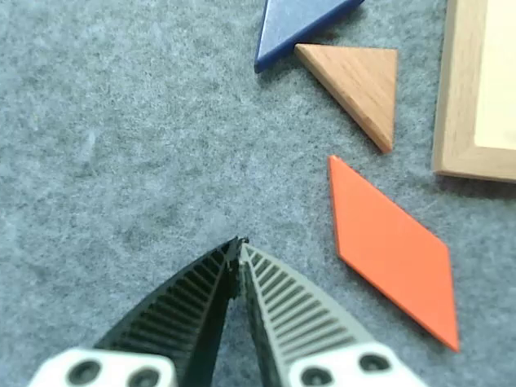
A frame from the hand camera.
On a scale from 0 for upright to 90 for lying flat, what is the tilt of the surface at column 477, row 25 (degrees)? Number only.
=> 85
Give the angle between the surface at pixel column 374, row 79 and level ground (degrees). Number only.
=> 1
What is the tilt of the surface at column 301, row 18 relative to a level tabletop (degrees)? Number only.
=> 3
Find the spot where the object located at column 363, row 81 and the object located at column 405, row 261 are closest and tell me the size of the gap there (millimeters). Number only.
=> 12
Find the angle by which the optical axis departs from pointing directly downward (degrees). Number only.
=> 4
